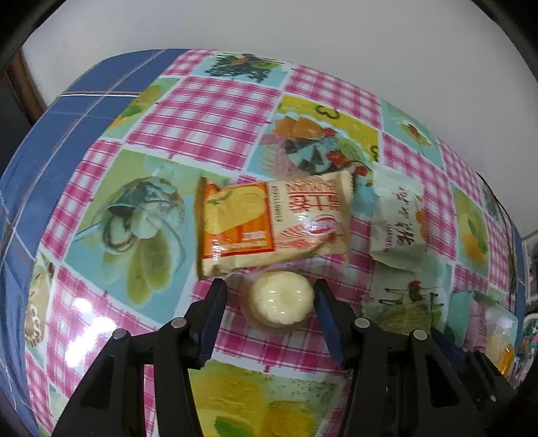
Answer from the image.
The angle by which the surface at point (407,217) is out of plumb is 87 degrees.
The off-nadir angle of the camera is 22 degrees.
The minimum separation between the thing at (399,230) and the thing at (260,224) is 2.7 cm.
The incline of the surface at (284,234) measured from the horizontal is 15 degrees.
